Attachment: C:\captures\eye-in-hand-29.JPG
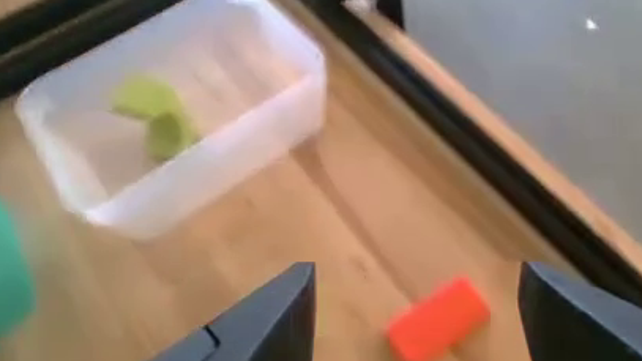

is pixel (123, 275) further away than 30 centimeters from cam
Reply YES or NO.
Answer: YES
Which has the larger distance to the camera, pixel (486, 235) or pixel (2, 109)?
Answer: Pixel (2, 109)
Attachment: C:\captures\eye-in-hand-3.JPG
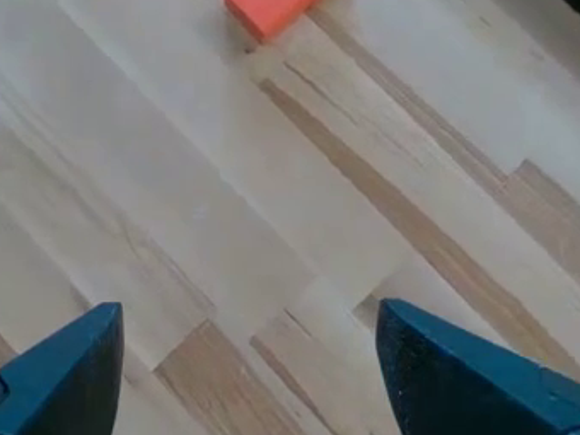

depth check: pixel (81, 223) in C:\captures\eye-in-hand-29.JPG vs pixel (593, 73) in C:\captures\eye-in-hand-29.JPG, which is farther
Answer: Pixel (593, 73) in C:\captures\eye-in-hand-29.JPG
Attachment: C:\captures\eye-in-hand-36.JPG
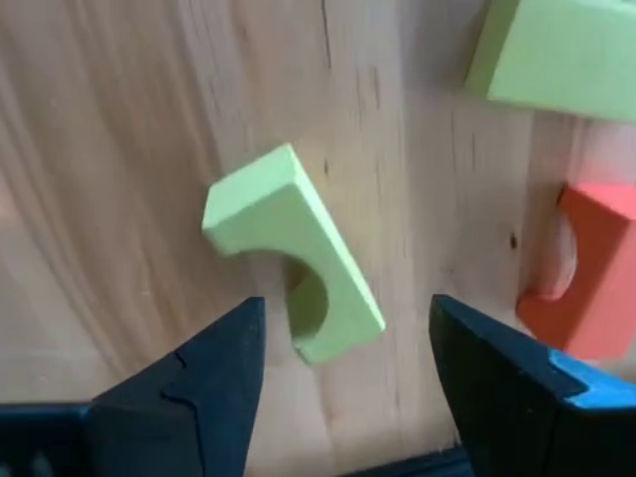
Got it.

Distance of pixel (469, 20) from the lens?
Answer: 12.6 centimeters
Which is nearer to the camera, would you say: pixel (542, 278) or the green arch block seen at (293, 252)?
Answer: The green arch block seen at (293, 252)
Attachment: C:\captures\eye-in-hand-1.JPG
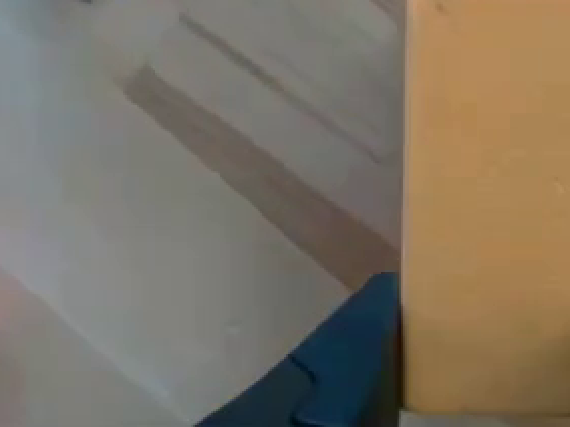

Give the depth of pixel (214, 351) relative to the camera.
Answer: 13.7 centimeters
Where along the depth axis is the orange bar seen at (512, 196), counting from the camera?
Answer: 8.6 centimeters
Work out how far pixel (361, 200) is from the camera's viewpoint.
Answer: 12.4 centimeters
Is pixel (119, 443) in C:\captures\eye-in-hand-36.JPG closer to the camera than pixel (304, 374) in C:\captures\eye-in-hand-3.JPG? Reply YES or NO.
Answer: YES
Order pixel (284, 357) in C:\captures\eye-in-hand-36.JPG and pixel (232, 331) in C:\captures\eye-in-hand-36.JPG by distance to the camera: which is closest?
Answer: Pixel (232, 331) in C:\captures\eye-in-hand-36.JPG
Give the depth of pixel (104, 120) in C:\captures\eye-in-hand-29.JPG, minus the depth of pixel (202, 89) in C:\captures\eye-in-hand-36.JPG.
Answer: 30.2 centimeters
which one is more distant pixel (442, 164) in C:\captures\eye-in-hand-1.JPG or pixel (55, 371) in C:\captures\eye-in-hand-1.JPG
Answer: Pixel (55, 371) in C:\captures\eye-in-hand-1.JPG
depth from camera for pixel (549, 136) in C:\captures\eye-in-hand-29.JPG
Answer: 134.4 centimeters
